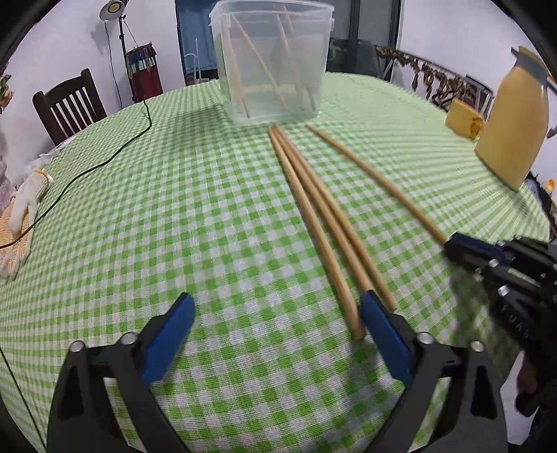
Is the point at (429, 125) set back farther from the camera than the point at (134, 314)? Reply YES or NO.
YES.
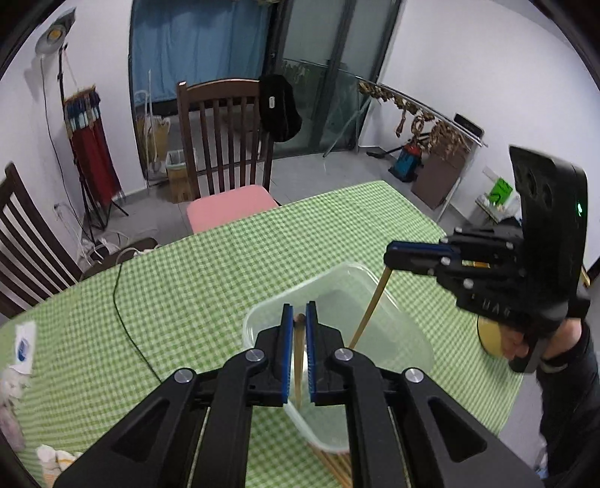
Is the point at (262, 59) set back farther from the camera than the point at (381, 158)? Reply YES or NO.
NO.
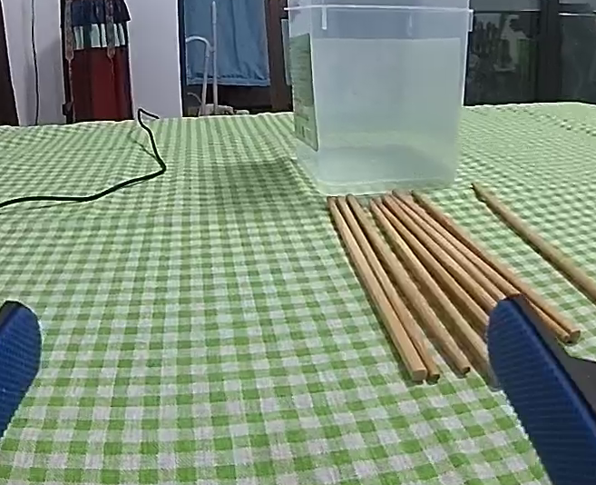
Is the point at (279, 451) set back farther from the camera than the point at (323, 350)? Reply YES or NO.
NO.
